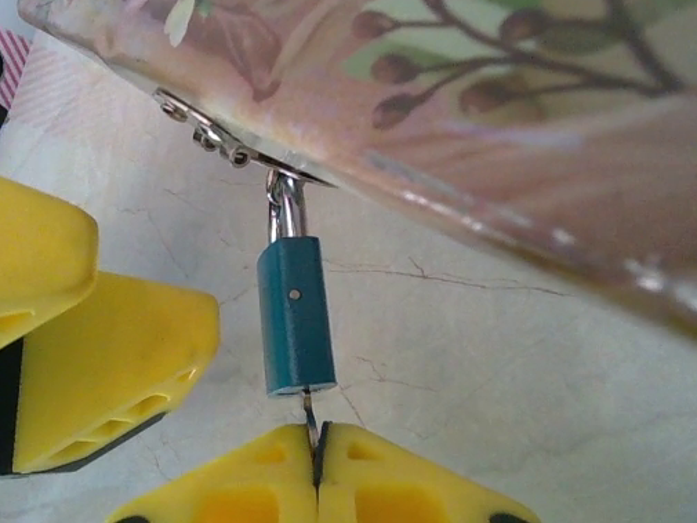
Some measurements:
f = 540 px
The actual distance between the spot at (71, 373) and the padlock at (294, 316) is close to 0.082 m.
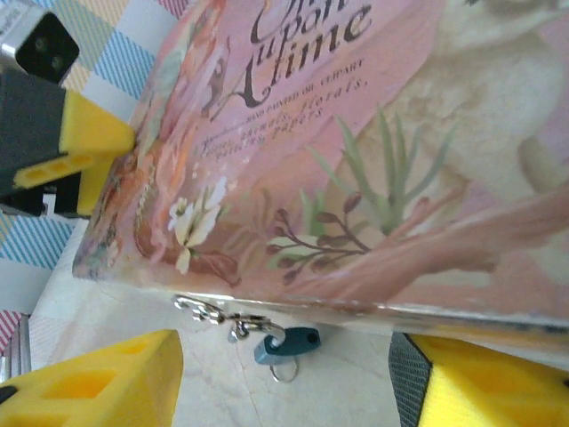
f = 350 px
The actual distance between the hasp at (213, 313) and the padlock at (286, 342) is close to 0.053 m.
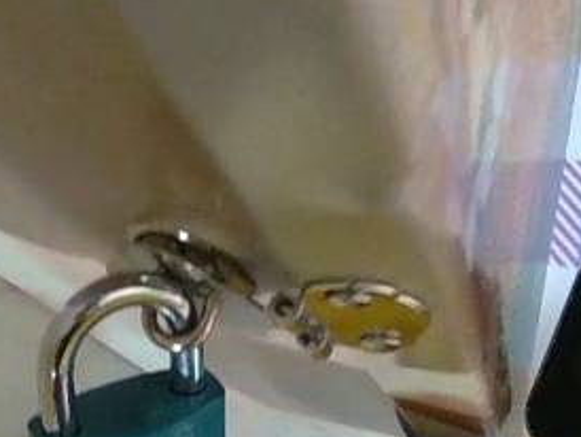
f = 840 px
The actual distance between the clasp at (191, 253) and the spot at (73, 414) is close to 0.024 m.
